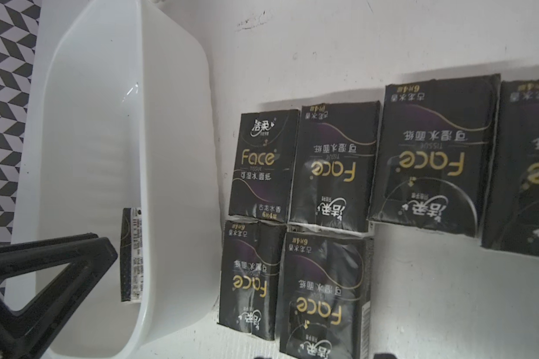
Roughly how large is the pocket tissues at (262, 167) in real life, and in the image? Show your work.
True size ≈ 5.9 cm
Edges: (257, 219), (269, 111)
Size in pixels = sqrt((269 - 257)^2 + (219 - 111)^2) = 109 px
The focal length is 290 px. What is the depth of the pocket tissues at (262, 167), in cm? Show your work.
Depth = focal length * true size / size in pixels = 290 * 5.9 / 109 = 15.7 cm
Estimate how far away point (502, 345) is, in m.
0.123
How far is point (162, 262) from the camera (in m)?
0.156
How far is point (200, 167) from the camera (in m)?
0.194
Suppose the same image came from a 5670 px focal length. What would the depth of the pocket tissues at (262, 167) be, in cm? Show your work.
Depth = focal length * true size / size in pixels = 5670 * 5.9 / 109 = 306.9 cm
